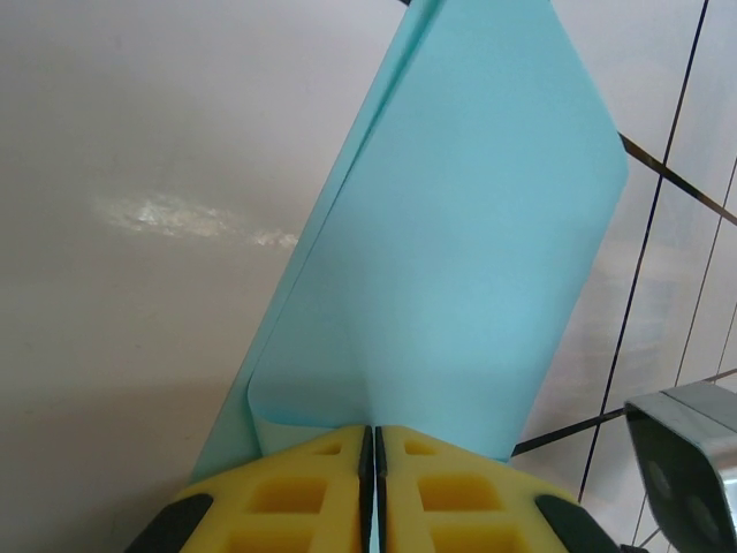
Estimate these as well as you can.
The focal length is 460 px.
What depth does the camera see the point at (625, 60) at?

13.4cm

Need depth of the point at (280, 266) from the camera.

7.4cm

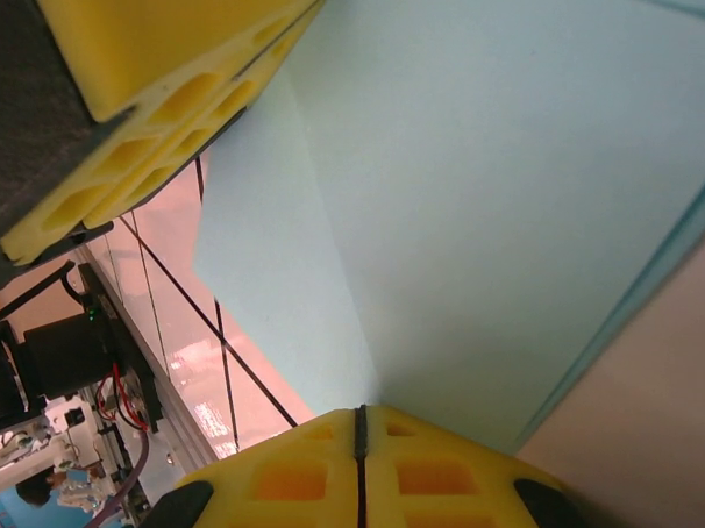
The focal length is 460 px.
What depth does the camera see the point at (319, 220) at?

9.3cm

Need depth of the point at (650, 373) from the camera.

4.9cm

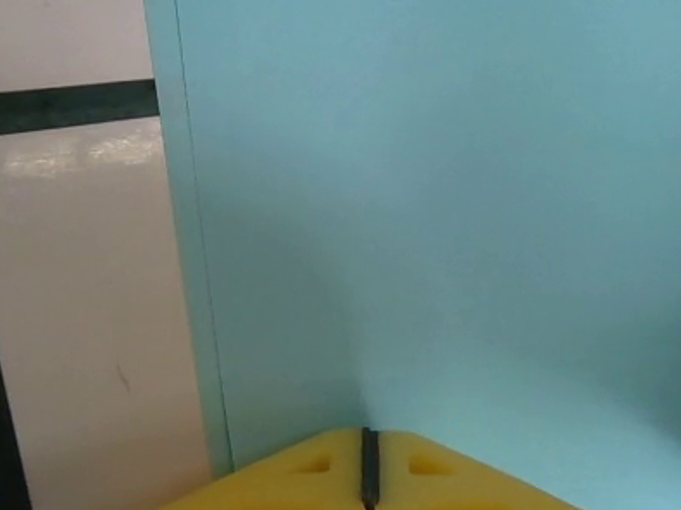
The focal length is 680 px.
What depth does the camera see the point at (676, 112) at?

13.2cm

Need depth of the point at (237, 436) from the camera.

8.6cm

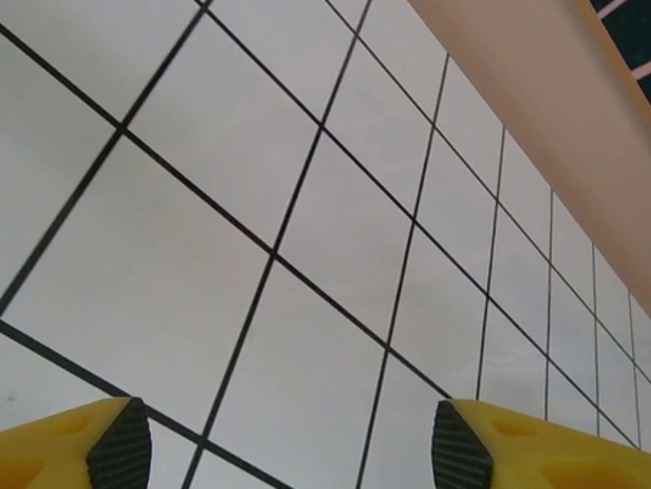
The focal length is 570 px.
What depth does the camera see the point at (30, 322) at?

20.0cm

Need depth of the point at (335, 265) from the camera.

33.2cm

